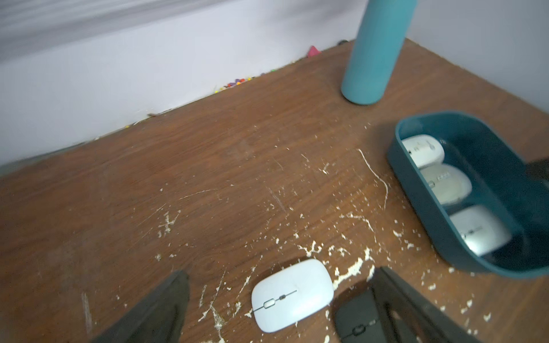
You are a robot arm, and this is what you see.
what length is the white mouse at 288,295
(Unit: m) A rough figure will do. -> 0.11 m
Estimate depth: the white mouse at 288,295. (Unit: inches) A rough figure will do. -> 10 in
